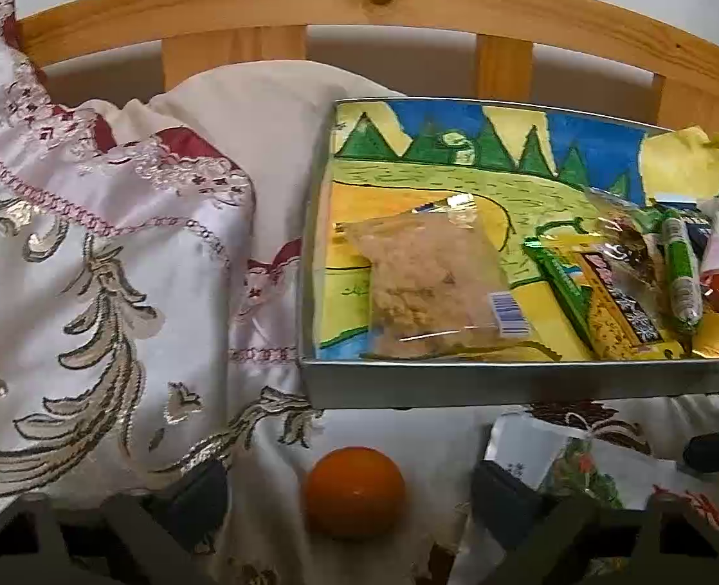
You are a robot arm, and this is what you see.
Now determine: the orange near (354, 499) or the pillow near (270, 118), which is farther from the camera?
the pillow
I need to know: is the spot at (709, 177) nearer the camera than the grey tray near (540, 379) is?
no
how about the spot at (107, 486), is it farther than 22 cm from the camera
no
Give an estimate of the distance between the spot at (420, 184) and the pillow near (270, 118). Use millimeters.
114 mm
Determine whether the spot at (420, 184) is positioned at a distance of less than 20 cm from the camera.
no
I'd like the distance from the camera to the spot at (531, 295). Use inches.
9.8 in
